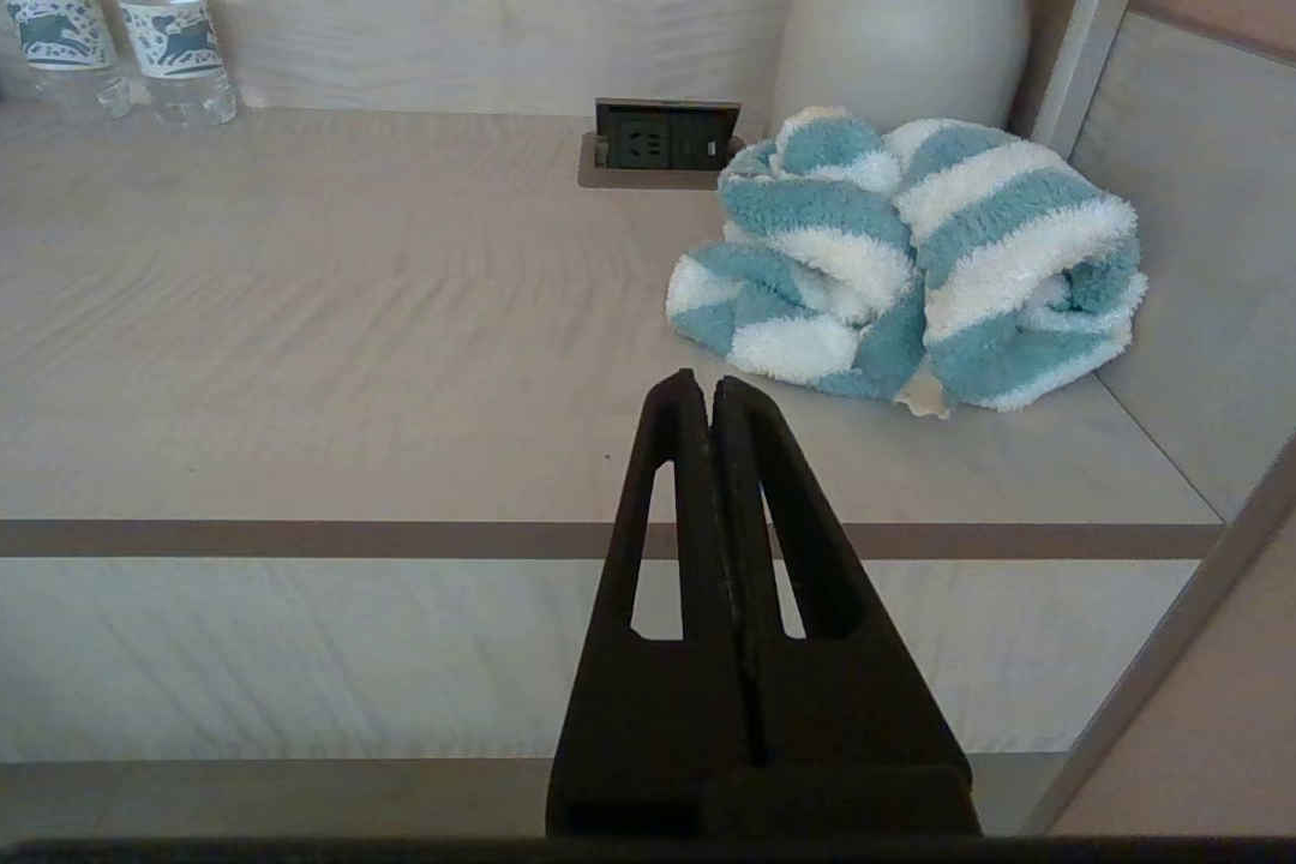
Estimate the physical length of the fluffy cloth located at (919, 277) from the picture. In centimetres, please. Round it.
I'd guess 20 cm.
